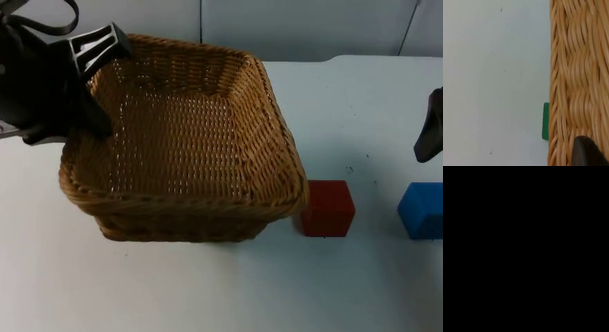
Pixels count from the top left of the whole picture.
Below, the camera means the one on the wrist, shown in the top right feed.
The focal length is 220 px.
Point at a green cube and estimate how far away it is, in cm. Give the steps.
Pixel: (545, 121)
Endpoints: (545, 139), (546, 102)
Size in pixels = sqrt((546 - 545)^2 + (139 - 102)^2) = 37 px
Real size: about 5.2 cm
Depth = focal length * real size / size in pixels = 220 * 5.2 / 37 = 30.9 cm
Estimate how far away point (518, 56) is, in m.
0.31
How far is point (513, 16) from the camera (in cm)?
30.7
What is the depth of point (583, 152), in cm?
9.7
